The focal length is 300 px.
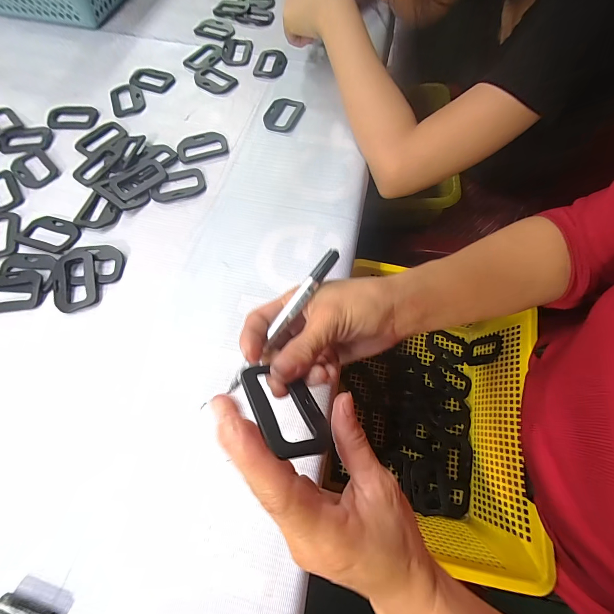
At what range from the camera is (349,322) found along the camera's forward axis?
0.195m

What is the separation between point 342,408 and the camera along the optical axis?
6.75 inches

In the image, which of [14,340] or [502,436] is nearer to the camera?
[14,340]

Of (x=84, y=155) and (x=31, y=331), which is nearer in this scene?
(x=31, y=331)

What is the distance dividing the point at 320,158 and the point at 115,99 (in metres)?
0.300

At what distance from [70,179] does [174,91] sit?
0.189 metres

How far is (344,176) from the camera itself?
1.165 ft

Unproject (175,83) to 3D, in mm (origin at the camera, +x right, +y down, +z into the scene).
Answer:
(-189, -320, 430)

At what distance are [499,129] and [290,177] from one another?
0.230m

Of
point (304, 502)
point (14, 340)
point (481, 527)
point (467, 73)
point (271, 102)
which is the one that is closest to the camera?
point (304, 502)

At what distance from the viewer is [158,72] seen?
0.433m

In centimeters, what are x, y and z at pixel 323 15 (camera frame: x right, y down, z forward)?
(1.9, -34.0, 34.9)

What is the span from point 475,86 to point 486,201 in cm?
31.2

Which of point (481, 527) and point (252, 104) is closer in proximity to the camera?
point (481, 527)

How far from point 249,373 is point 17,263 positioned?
0.989ft

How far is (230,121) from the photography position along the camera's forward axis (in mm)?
394

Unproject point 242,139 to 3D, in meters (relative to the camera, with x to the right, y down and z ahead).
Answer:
(-0.082, -0.214, 0.382)

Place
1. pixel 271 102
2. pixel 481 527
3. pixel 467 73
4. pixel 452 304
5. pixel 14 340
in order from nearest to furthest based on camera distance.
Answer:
pixel 452 304, pixel 14 340, pixel 481 527, pixel 271 102, pixel 467 73

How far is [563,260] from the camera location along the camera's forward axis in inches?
10.10

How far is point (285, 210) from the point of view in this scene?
0.335 meters

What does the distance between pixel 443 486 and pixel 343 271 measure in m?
0.302

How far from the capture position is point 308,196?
34.1 cm

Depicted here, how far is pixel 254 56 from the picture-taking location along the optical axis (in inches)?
18.22
